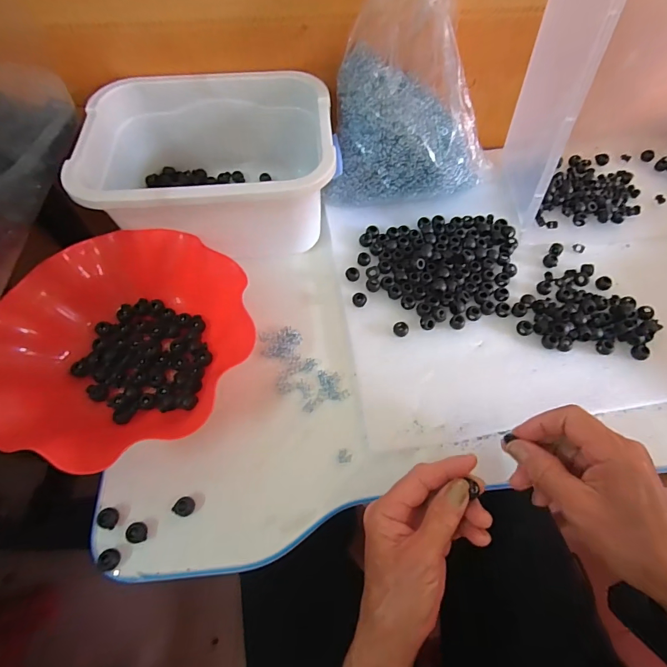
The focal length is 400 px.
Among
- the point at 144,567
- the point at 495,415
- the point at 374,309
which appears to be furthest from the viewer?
the point at 374,309

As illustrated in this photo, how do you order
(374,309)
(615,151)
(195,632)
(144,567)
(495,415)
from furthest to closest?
(195,632) > (615,151) > (374,309) > (495,415) > (144,567)

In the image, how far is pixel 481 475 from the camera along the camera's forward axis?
35.1cm

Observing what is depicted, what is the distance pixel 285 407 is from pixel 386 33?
0.402 metres

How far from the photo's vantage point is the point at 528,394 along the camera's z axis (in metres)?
0.379

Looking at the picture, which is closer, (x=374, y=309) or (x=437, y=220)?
(x=374, y=309)

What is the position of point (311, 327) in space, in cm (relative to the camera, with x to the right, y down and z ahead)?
(-2.3, -0.6, 42.5)

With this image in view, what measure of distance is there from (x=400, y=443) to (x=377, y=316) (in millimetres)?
130

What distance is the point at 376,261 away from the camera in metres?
0.442

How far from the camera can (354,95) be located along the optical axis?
0.416 m

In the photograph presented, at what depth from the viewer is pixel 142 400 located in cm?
37.9

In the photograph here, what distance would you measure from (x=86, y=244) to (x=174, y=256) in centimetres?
8.1

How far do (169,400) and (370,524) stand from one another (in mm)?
211

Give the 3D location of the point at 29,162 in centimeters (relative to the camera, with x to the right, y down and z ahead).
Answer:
(-27.8, -15.7, 36.8)

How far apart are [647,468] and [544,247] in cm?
28.1

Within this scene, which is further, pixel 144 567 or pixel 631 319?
pixel 631 319

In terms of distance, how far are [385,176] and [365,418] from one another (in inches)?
10.63

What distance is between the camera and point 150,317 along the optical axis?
0.424 meters

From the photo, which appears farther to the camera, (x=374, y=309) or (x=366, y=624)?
(x=374, y=309)

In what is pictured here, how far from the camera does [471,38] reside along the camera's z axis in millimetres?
444

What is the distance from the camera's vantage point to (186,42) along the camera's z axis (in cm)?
41.9

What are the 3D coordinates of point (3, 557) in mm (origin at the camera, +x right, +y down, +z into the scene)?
(-748, 508, 937)

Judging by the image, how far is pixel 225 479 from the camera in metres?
0.350
